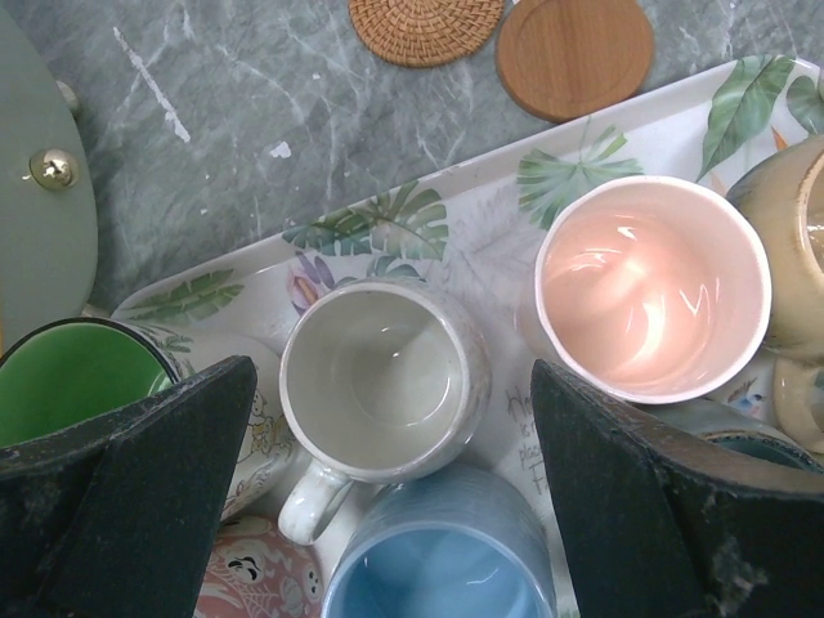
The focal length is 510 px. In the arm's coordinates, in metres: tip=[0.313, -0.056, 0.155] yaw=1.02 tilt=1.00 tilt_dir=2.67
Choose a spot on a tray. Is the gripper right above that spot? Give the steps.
Tray: at (461, 228)
Spot straight below the gripper: (447, 377)
Offset right in the picture ≈ 0.008 m
Offset up in the picture ≈ 0.086 m
Picture right, in the arm's axes = (cos(yaw), sin(yaw)) = (cos(1.02), sin(1.02)) = (0.523, 0.852)
Picture up, in the arm's axes = (-sin(yaw), cos(yaw)) = (-0.852, 0.523)
Move = offset right * picture right + offset up * picture up = 0.008 * (0.523, 0.852) + 0.086 * (-0.852, 0.523) = (-0.069, 0.052) m
Target = tip + move = (0.313, -0.056) + (-0.069, 0.052) = (0.244, -0.004) m
Length of the move = sqrt((-0.069)^2 + 0.052^2) = 0.086 m
Lined up (within 0.02 m)? 0.086 >= 0.02, so no
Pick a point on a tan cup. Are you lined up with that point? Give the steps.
Tan cup: at (779, 196)
Spot straight below the gripper: (447, 377)
Offset right in the picture ≈ 0.138 m
Offset up in the picture ≈ 0.070 m
Picture right, in the arm's axes = (cos(yaw), sin(yaw)) = (cos(1.02), sin(1.02)) = (0.523, 0.852)
Picture up, in the arm's axes = (-sin(yaw), cos(yaw)) = (-0.852, 0.523)
Move = offset right * picture right + offset up * picture up = 0.138 * (0.523, 0.852) + 0.070 * (-0.852, 0.523) = (0.013, 0.154) m
Target = tip + move = (0.313, -0.056) + (0.013, 0.154) = (0.326, 0.098) m
Length of the move = sqrt(0.013^2 + 0.154^2) = 0.155 m
Lined up (within 0.02 m)? 0.155 >= 0.02, so no
